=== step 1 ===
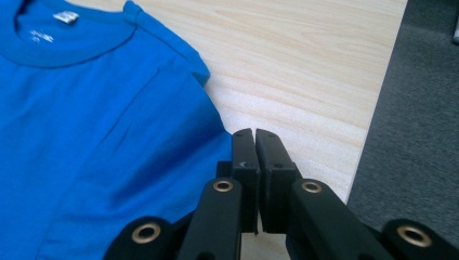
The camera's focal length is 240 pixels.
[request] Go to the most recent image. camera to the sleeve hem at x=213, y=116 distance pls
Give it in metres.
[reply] 0.111
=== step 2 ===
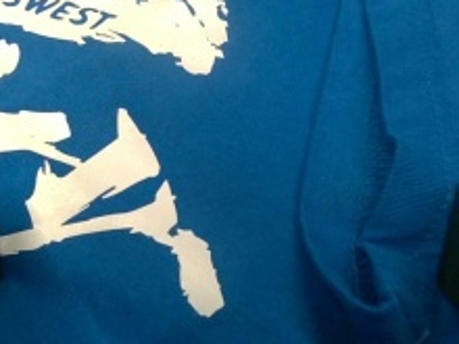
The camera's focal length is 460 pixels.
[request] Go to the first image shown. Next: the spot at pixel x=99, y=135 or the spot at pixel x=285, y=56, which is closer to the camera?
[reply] spot at pixel x=99, y=135
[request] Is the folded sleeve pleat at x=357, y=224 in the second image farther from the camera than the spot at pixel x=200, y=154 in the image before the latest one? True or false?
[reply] False.
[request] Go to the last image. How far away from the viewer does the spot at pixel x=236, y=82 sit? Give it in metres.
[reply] 0.099
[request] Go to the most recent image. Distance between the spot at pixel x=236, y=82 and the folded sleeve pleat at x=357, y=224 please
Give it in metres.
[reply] 0.038
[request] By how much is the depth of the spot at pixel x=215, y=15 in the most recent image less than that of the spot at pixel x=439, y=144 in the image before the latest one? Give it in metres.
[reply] 0.754
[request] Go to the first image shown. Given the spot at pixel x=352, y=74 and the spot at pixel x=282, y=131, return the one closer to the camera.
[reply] spot at pixel x=282, y=131
